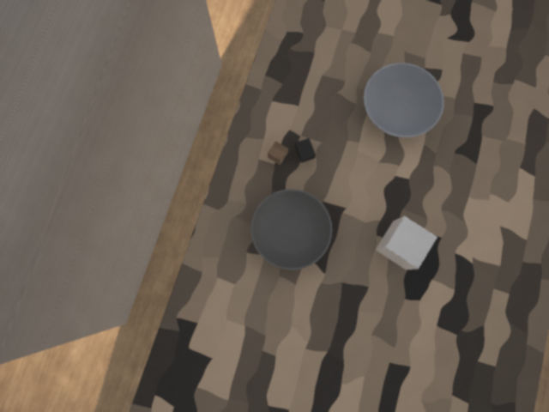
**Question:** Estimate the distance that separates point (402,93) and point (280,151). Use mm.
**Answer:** around 258 mm

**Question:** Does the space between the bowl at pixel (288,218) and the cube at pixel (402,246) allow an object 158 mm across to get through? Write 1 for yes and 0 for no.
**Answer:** 0

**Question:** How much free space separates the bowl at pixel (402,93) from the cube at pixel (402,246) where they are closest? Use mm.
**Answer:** around 138 mm

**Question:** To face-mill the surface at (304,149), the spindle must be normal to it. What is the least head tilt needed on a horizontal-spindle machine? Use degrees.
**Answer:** around 90°

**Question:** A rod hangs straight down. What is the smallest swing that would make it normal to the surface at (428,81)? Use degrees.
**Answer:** around 64°

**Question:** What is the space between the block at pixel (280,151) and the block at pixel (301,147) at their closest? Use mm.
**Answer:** around 17 mm

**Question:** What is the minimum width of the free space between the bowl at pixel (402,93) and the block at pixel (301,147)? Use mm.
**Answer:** around 107 mm

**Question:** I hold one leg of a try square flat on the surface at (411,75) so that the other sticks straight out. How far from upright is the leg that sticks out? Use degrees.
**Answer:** around 59°

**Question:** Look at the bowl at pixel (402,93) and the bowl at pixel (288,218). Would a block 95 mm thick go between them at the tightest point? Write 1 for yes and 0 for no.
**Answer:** 1

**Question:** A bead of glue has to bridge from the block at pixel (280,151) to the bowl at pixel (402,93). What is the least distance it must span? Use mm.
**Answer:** around 149 mm

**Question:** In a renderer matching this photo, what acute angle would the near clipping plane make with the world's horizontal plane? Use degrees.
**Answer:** around 11°

